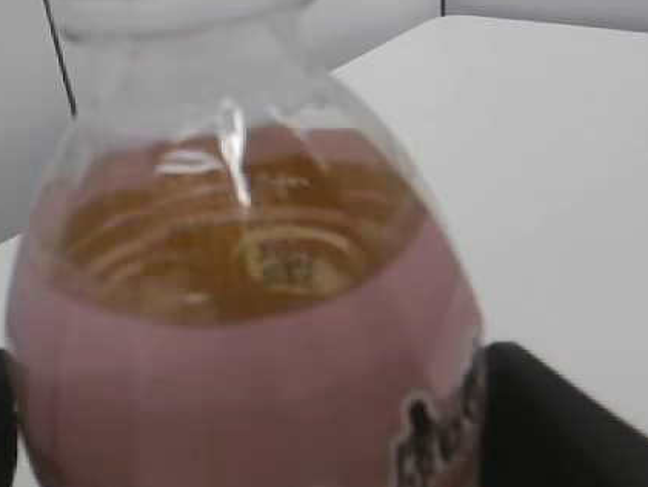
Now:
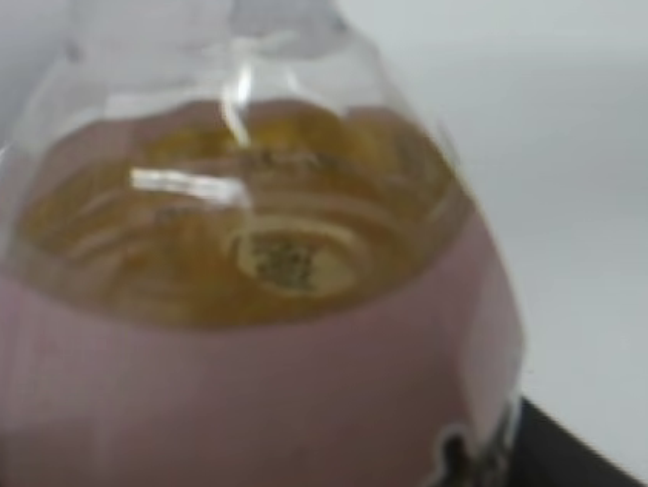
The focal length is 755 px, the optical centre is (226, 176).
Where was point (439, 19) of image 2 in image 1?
[636, 116]
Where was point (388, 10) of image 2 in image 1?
[581, 97]
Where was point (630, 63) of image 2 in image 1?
out of view
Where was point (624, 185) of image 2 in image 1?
out of view
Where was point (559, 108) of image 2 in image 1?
out of view
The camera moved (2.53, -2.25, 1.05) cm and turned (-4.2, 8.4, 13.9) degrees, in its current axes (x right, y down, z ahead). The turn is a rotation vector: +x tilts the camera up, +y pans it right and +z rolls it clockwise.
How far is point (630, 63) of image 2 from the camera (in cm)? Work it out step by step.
In image 1: out of view, so can't triangulate
Depth ~ 37.5 cm
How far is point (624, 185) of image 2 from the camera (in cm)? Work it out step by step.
In image 1: out of view, so can't triangulate
Depth ~ 30.8 cm
